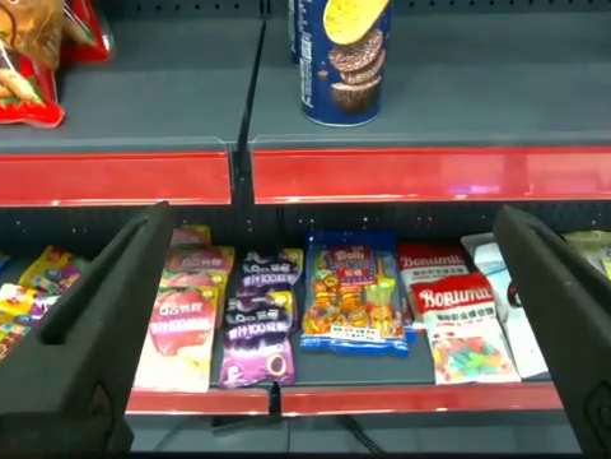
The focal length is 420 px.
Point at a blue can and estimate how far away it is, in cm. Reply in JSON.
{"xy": [344, 24], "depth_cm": 27.7}
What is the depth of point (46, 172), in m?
0.320
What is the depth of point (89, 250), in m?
0.809
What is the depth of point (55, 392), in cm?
6.7
